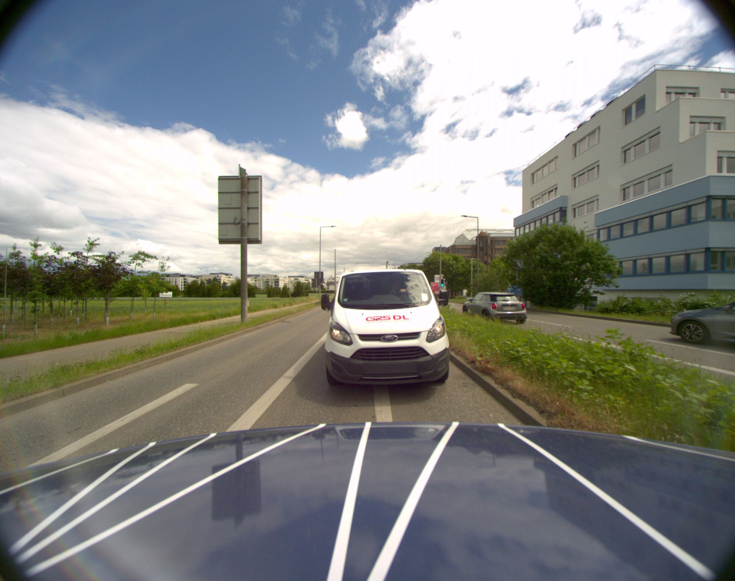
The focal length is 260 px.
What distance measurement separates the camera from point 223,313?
22328 mm

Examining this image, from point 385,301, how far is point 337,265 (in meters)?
52.8

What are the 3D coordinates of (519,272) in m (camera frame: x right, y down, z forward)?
(11.80, -1.62, 20.22)

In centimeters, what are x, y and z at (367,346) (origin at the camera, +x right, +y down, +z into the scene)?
(-2, 69, 337)

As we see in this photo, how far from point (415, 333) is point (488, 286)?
2687 cm

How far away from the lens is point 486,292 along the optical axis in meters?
27.3

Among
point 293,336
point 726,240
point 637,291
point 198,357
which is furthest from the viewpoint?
point 637,291

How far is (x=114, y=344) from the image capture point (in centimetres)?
1136

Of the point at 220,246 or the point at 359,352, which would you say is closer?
the point at 359,352

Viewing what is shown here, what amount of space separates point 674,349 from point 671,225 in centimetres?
2849

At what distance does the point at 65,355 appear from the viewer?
944cm

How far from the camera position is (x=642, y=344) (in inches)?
297

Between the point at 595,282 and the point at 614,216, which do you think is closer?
the point at 595,282

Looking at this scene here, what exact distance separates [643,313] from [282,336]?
72.8 ft

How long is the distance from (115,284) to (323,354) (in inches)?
806

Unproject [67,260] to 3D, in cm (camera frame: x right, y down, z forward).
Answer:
(-2261, -248, 1936)

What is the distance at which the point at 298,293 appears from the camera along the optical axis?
229 ft

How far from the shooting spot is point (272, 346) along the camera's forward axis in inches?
319

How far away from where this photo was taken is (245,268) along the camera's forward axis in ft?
41.9

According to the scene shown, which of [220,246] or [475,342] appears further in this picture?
[220,246]

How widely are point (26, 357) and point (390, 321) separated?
13.7 m

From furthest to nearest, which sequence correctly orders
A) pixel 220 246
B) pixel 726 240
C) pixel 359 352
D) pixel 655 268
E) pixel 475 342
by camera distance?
pixel 655 268 > pixel 726 240 > pixel 220 246 > pixel 475 342 > pixel 359 352

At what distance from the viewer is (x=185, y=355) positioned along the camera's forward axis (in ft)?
21.9
